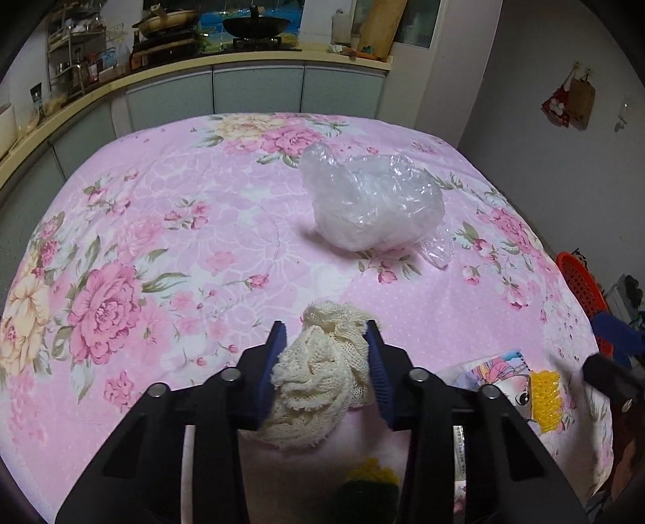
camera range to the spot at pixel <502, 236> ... 22.1 cm
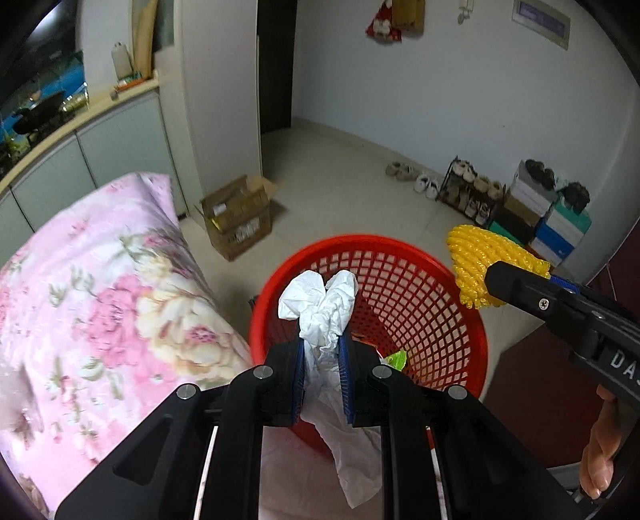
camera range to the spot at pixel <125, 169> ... 74.3 cm
